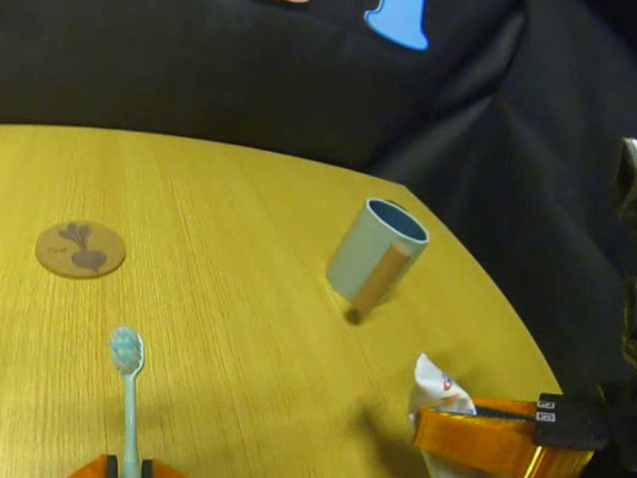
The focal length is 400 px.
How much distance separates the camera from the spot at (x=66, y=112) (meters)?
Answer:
0.485 m
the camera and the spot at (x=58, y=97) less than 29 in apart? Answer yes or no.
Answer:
Yes
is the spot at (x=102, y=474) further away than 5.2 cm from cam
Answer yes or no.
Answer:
Yes
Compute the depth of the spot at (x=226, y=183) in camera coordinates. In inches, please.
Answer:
20.9 in
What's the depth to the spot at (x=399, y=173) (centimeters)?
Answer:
90.7 cm
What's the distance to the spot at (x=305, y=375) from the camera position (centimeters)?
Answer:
28.7 cm
